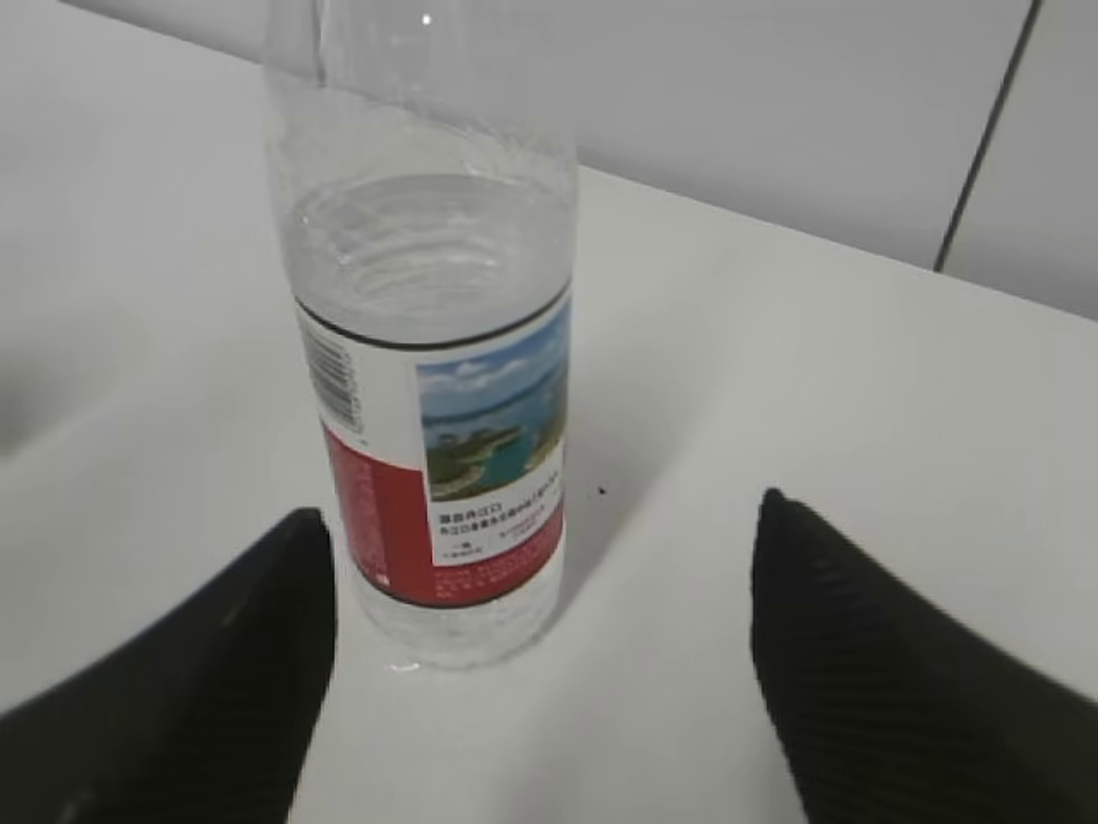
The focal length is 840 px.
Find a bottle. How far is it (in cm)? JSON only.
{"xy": [402, 222], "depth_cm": 15.8}
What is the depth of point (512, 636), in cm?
23.3
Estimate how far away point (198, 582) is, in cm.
25.4
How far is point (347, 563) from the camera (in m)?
0.27
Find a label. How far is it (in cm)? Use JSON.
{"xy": [443, 436], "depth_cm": 17.4}
